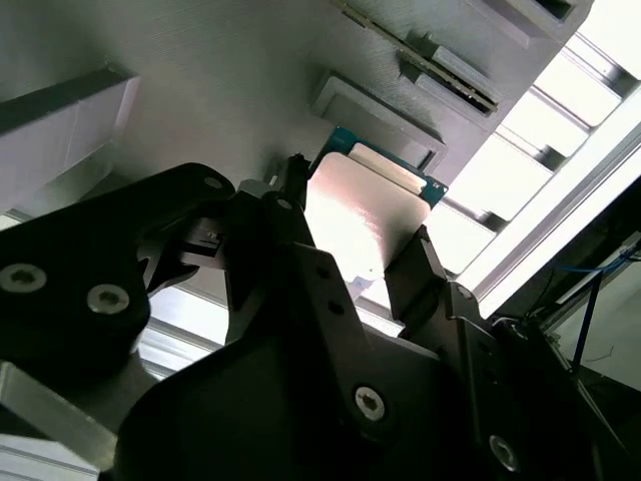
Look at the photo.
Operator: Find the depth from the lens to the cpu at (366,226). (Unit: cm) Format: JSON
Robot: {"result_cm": 14.8}
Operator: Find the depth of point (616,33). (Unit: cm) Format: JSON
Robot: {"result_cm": 15.7}
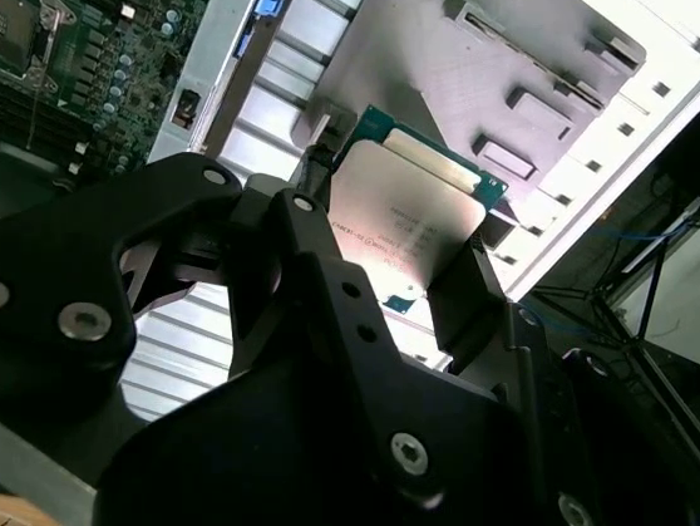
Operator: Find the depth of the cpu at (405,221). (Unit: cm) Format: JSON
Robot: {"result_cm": 15.2}
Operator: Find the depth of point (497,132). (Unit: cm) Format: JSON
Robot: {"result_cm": 42.0}
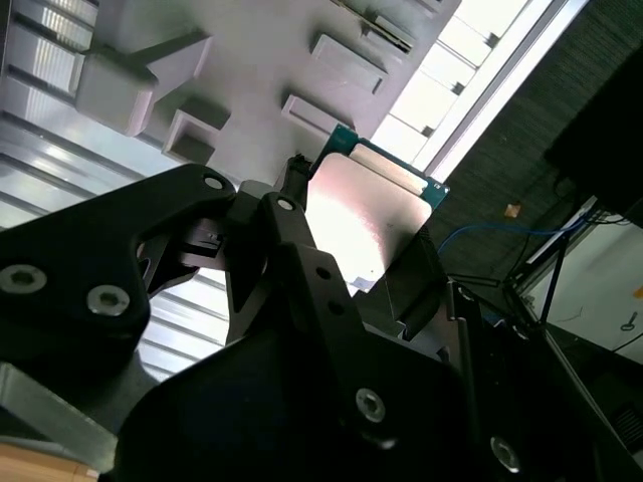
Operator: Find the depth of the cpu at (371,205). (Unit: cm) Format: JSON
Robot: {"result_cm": 14.8}
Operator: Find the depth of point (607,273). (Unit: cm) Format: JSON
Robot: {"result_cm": 124.5}
